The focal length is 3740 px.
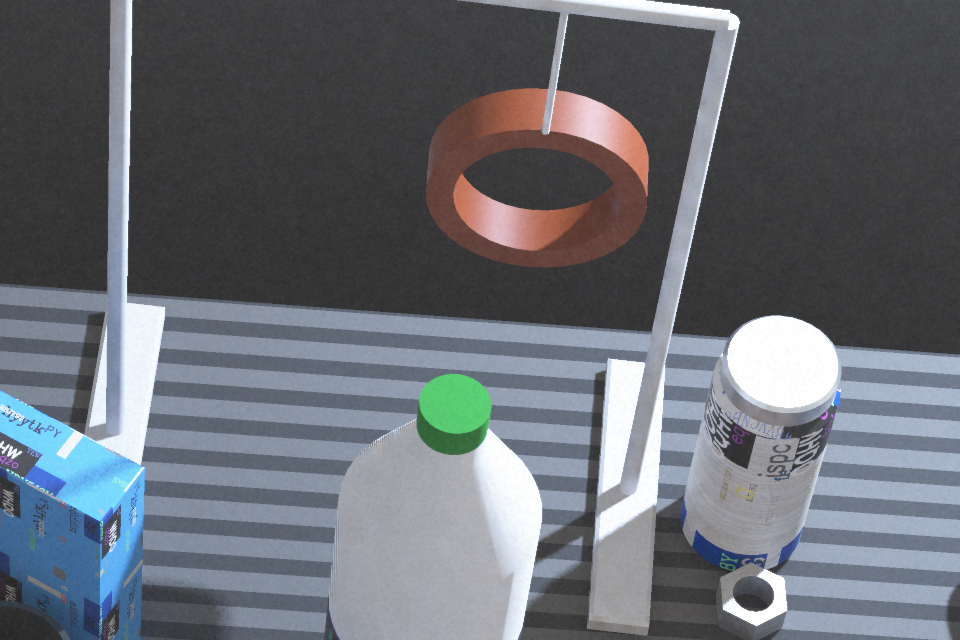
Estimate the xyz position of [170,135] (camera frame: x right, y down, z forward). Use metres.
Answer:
(-0.183, -0.109, 2.211)

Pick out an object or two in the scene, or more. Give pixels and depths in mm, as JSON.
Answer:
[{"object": "nut", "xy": [758, 587], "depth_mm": 1865}, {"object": "bottle", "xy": [435, 528], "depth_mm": 1568}]

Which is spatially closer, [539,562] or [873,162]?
[539,562]

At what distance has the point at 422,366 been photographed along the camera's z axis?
1937 millimetres

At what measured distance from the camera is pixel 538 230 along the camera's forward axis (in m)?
1.745

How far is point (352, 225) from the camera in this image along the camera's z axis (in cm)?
227.6

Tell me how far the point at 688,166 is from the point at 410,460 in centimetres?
21.0

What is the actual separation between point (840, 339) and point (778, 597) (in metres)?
0.526

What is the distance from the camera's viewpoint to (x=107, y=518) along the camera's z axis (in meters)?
1.670

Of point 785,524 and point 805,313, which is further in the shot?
point 805,313

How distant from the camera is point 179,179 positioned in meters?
2.244

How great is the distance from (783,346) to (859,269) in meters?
0.522

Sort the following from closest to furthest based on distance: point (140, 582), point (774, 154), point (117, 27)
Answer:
point (117, 27) < point (140, 582) < point (774, 154)

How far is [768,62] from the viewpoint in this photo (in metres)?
2.142

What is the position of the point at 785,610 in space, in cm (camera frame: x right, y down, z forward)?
(15.1, 14.4, 184.8)

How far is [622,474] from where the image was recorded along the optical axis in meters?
1.878

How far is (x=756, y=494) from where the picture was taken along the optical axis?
1.816 metres

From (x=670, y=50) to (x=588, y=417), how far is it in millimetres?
297
